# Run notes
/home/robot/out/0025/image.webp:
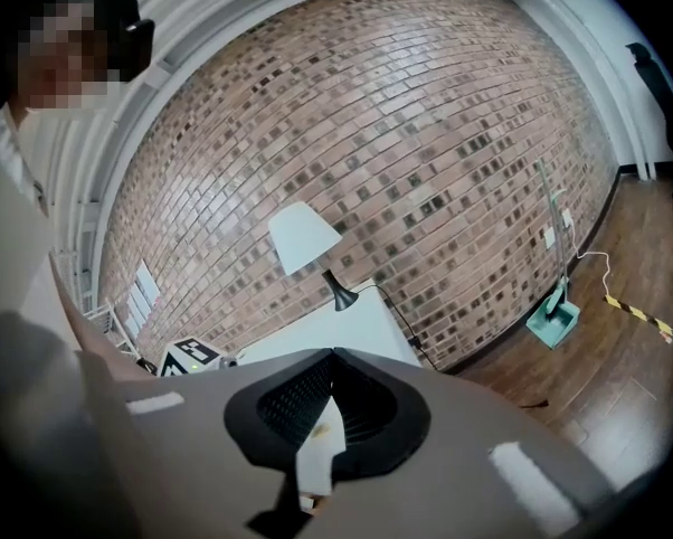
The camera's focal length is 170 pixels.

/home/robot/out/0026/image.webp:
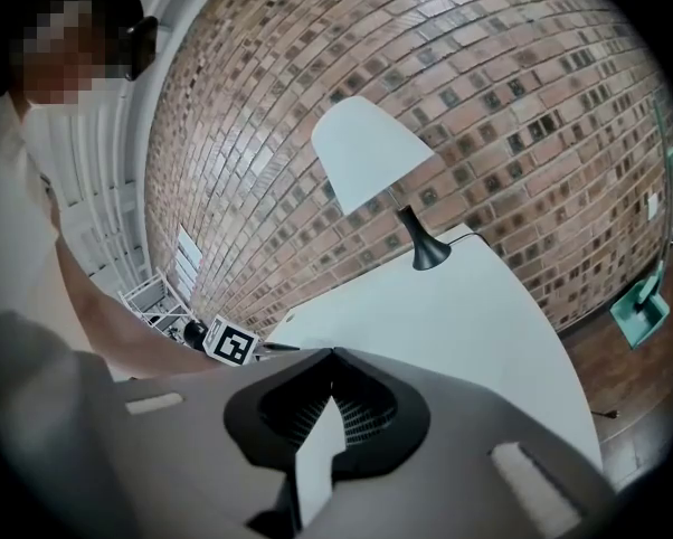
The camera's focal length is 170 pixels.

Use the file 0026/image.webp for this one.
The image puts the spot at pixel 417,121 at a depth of 30.7 centimetres.
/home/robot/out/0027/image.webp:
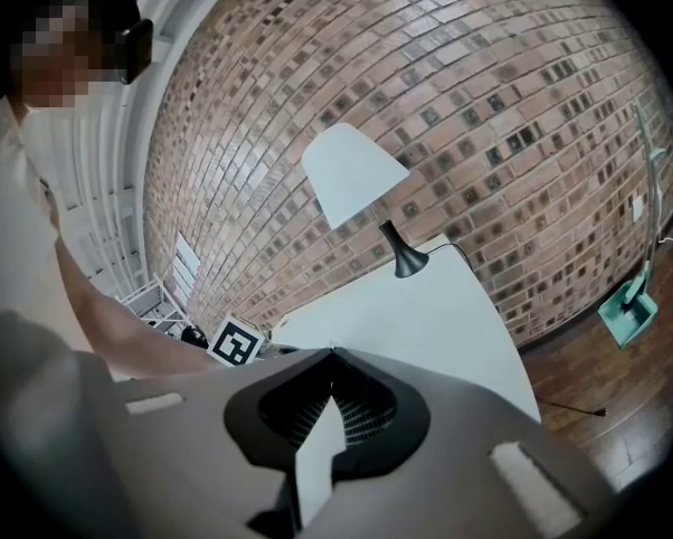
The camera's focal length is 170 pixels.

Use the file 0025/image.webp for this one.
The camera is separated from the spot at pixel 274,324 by 76.6 centimetres.
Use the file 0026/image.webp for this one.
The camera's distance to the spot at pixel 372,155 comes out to 22.5 centimetres.
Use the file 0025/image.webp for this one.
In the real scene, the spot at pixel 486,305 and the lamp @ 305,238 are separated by 86.0 centimetres, point to point.
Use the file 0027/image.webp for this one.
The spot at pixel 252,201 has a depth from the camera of 61.1 centimetres.
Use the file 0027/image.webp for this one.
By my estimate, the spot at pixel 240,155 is 52.7 centimetres from the camera.
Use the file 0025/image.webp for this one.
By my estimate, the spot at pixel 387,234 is 61.5 centimetres from the camera.
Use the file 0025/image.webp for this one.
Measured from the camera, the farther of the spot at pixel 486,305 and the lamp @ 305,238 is the spot at pixel 486,305.
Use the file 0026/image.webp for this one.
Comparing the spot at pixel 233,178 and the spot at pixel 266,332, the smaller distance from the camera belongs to the spot at pixel 233,178.
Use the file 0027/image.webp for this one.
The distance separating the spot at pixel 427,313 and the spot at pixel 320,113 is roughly 58.6 centimetres.
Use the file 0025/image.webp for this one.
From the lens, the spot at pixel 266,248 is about 67.5 centimetres away.
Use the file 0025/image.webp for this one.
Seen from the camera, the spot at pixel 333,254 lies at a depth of 65.4 centimetres.
